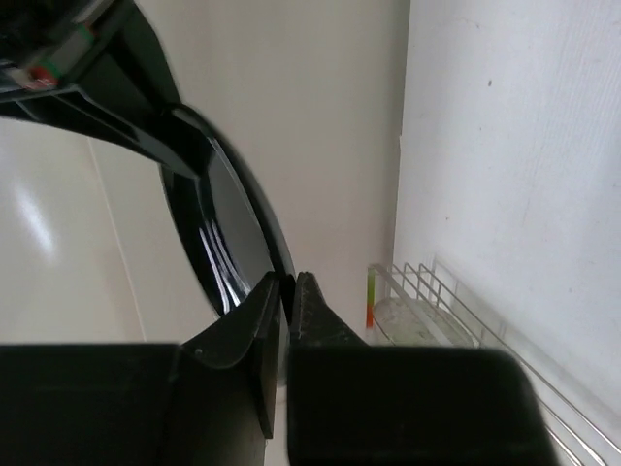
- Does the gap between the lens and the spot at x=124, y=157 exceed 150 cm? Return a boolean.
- False
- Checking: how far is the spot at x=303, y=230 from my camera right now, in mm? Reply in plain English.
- The distance between the lens and the spot at x=303, y=230 is 753 mm.
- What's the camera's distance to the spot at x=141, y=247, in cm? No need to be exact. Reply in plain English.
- From where the picture was taken, the spot at x=141, y=247 is about 69 cm away.
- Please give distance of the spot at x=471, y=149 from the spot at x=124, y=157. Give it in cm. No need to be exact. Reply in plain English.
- The spot at x=471, y=149 and the spot at x=124, y=157 sit about 53 cm from each other.
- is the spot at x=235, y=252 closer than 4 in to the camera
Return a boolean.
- False
